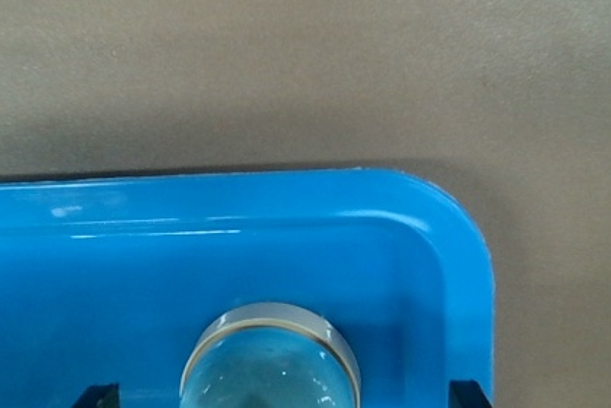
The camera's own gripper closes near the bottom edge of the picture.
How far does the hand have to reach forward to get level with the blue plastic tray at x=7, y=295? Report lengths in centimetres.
4.3 cm
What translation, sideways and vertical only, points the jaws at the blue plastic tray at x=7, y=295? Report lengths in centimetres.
Left: 10.4 cm and up: 1.6 cm
